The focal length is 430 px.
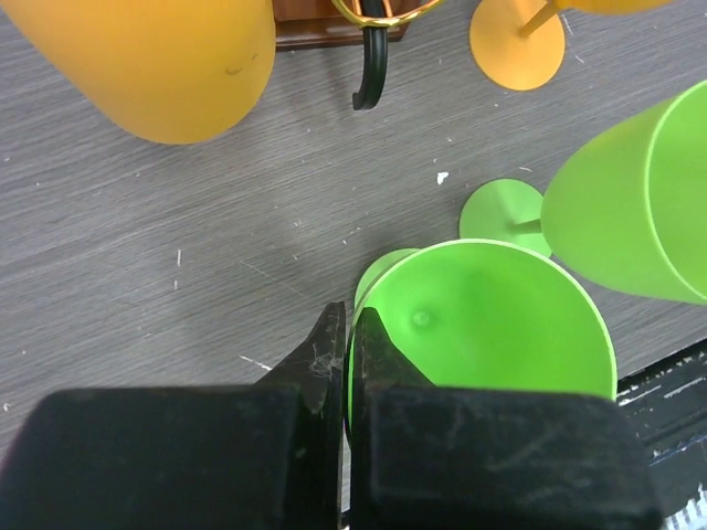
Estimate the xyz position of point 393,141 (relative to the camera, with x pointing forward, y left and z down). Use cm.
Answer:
(29.8, -2.8, -8.6)

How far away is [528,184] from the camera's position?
312 millimetres

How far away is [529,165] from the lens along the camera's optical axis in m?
0.314

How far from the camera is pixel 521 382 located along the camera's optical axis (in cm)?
15.5

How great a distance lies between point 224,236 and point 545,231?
0.190 metres

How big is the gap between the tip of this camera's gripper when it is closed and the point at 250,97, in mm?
90

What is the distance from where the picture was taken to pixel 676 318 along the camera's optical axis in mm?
334

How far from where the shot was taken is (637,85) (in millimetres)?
328

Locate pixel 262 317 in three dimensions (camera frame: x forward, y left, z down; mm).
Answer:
(284, 60, 33)

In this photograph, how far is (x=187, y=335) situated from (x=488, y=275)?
0.659 ft

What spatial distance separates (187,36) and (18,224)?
0.709 feet

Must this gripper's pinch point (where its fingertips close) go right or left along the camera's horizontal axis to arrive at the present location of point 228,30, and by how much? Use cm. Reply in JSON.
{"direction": "left", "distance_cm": 3.4}

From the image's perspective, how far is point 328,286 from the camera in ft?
0.953

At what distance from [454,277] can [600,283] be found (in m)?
0.080

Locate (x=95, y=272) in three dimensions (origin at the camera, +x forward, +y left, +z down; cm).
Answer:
(26.7, 16.1, 0.3)

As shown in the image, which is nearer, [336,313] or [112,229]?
[336,313]

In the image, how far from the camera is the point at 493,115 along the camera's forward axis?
0.309m

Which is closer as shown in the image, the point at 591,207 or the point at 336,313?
the point at 336,313

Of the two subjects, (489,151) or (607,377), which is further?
(489,151)

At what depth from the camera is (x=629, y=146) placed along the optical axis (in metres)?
0.153

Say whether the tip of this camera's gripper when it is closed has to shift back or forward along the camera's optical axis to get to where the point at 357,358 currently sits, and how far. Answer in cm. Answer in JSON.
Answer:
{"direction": "back", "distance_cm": 5.2}

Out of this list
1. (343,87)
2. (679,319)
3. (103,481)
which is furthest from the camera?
(679,319)

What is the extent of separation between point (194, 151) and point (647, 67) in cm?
34.3

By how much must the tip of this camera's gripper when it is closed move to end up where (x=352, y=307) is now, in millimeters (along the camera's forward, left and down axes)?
(143, -2, 10)

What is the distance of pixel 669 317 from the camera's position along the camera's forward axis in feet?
1.092

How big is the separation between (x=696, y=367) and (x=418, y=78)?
1.018ft

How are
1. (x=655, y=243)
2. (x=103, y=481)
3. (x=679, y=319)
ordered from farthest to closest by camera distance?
1. (x=679, y=319)
2. (x=655, y=243)
3. (x=103, y=481)
